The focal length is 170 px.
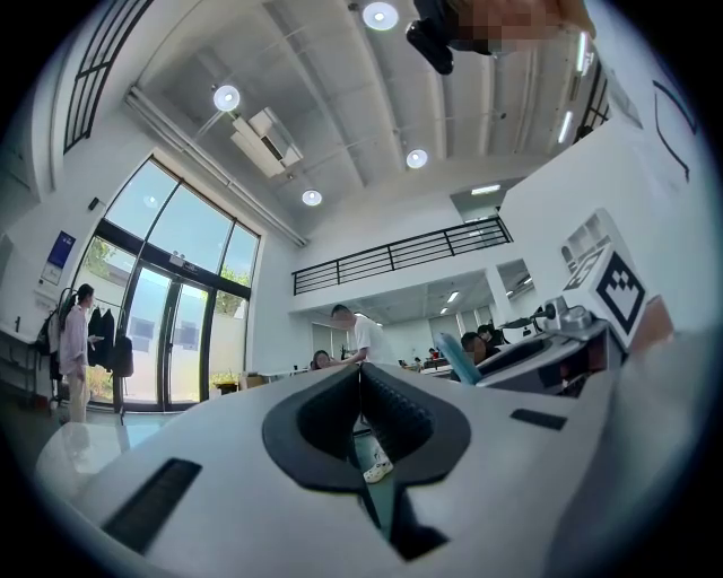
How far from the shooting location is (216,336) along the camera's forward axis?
9.082ft

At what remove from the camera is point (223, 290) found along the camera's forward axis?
3083 millimetres

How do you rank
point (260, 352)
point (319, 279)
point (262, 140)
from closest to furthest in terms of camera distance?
point (262, 140)
point (260, 352)
point (319, 279)

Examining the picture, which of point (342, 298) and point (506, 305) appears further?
point (342, 298)

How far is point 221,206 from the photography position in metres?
3.203

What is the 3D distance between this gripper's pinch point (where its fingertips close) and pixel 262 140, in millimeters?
3933

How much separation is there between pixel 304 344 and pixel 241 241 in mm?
3484

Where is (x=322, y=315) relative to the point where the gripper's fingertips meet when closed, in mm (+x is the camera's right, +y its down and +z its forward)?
(-1396, 1070, 6041)

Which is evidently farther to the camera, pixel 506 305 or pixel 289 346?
pixel 289 346

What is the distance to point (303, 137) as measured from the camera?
3.387m

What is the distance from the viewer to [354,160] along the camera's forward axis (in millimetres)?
4325

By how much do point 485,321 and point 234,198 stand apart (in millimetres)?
10678

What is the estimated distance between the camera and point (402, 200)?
4.640m

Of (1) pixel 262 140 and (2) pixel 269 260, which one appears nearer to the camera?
(1) pixel 262 140

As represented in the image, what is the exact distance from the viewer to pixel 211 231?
3.025m

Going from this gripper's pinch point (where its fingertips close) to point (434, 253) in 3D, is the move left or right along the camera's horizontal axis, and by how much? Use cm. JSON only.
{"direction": "right", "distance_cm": 179.8}

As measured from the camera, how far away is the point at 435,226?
4.106 metres

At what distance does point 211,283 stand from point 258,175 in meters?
3.312

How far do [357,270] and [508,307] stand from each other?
364.4 centimetres

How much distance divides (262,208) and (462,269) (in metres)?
5.085

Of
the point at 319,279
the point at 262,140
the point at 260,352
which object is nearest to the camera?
the point at 262,140

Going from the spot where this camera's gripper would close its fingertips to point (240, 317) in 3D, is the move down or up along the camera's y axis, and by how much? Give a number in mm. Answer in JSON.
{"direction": "down", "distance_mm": 702}

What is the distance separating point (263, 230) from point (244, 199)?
1.043m

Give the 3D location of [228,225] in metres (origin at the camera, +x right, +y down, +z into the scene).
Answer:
(-3.274, -1.503, 3.501)

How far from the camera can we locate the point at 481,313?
7274 millimetres

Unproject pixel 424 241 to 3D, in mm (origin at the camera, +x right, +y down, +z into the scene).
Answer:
(1631, -1129, 4101)

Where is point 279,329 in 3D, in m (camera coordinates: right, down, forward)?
(-2.125, 1.162, 4.179)
